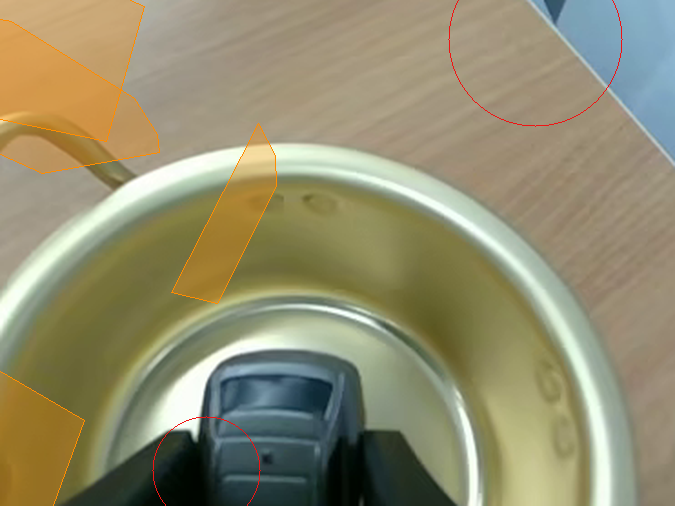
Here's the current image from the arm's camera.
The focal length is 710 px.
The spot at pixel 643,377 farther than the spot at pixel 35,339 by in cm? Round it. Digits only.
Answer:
8
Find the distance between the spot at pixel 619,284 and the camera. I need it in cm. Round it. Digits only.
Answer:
27
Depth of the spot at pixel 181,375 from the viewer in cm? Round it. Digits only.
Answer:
23
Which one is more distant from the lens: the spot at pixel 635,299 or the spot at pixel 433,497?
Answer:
spot at pixel 635,299
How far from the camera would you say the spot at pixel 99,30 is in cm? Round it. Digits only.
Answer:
29
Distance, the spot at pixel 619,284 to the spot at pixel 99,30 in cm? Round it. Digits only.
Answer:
23
